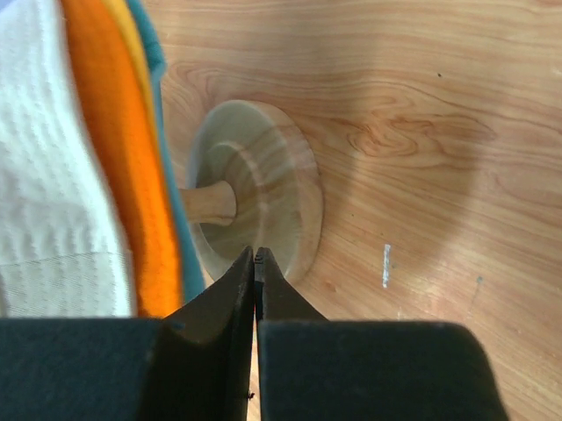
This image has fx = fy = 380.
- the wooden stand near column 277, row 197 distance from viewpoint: 9.8 inches
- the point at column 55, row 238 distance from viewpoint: 5.1 inches
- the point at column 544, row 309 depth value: 6.4 inches
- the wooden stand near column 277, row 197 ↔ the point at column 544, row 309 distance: 6.0 inches
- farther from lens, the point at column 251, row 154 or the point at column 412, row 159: The point at column 251, row 154
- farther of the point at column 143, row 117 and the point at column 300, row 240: The point at column 300, row 240
